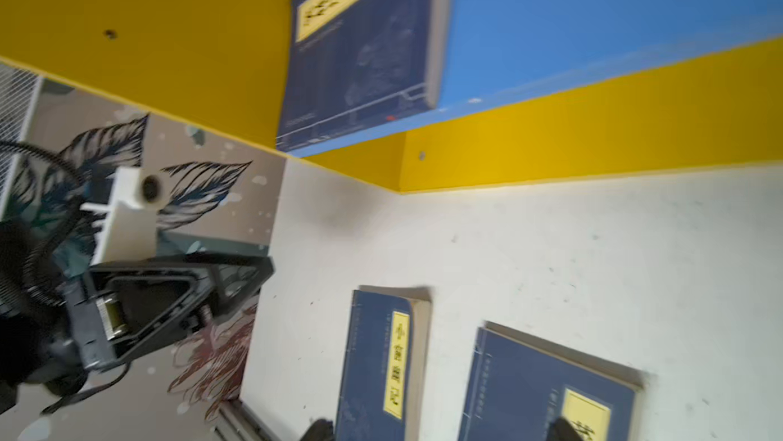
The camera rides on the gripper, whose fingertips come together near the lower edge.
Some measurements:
Measured only along the gripper's pointing direction, how far away from the fingertips is the yellow title label located at (587,415)? Reply in plain English.

The yellow title label located at (587,415): 4.1 inches.

Along the hand's own axes, what displacement gets it to the navy book located at (370,12)? Reply in plain English.

1.7 inches left, 3.5 inches up and 8.6 inches forward in the gripper frame.

Which way to the yellow title label located at (587,415) from the tool tip, left or right? Reply in plain English.

Right, judging by the image.

